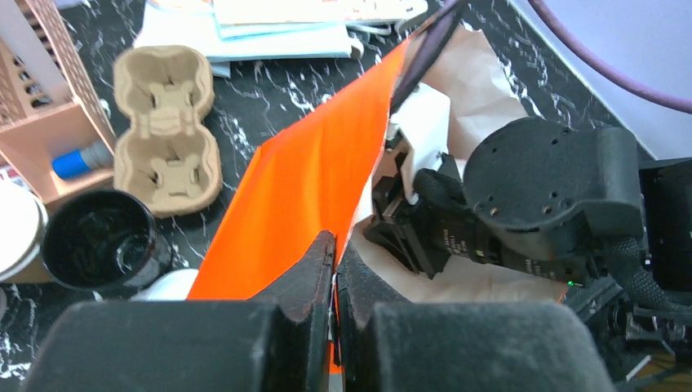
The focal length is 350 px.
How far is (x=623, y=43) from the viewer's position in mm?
544

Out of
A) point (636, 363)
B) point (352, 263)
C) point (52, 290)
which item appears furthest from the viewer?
point (636, 363)

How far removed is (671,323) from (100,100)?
71.8 cm

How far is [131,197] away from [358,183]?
25.8cm

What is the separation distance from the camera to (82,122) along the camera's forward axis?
1.224ft

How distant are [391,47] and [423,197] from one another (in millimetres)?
377

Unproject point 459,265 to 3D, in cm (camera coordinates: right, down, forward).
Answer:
(10.5, 5.8, 31.1)

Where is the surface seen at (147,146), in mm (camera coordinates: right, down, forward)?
(-219, -60, 399)

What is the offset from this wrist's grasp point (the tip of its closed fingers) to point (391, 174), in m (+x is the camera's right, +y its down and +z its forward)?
(0.039, -0.036, 0.105)

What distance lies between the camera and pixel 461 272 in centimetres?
31.2

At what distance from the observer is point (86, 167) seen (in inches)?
15.83

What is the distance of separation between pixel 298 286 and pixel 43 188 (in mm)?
425

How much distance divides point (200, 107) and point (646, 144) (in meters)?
0.680

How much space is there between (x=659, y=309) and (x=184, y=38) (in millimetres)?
530

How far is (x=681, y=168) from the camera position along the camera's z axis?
0.179 metres

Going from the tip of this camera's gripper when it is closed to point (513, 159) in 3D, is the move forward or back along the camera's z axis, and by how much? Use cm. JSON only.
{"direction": "forward", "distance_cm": 1.9}

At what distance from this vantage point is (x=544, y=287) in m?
0.273

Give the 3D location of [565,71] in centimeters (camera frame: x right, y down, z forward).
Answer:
(37.7, -21.3, 58.2)

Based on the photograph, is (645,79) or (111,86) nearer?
(111,86)

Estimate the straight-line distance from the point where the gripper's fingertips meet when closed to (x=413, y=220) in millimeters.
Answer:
119

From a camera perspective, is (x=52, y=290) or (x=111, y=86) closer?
(x=52, y=290)

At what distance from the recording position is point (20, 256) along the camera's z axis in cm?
28.6

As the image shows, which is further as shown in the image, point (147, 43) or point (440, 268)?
point (147, 43)

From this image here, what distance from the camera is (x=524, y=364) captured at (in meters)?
0.030

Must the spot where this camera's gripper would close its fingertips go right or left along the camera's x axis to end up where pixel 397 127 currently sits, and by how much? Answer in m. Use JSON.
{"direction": "right", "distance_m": 0.039}

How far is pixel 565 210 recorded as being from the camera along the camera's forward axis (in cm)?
14.7

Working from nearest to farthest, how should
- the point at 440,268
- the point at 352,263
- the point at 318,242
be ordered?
the point at 352,263 < the point at 318,242 < the point at 440,268
